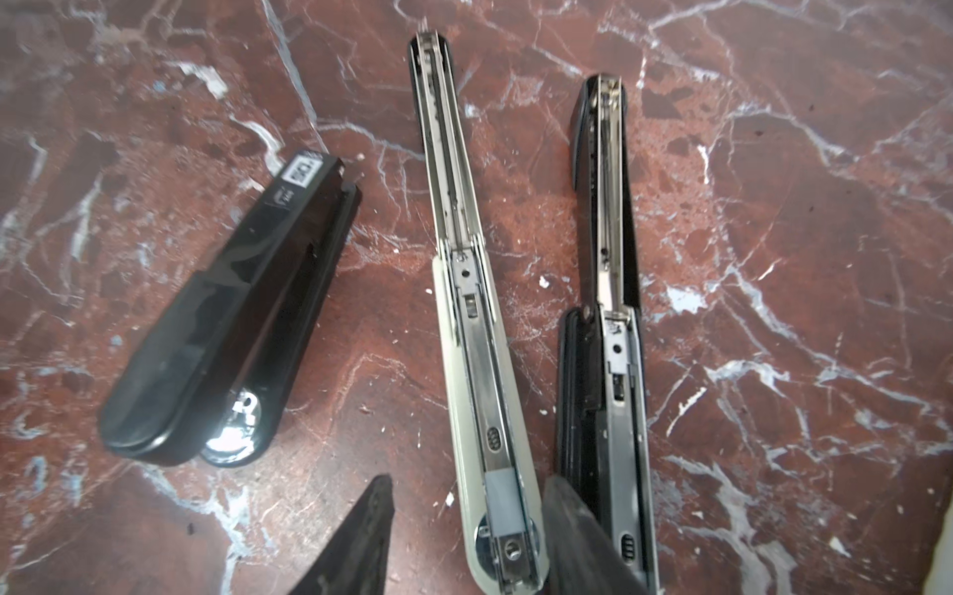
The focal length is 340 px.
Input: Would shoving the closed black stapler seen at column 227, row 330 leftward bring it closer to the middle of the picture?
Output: No.
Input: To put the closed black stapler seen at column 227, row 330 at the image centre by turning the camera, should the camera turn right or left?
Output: Left.
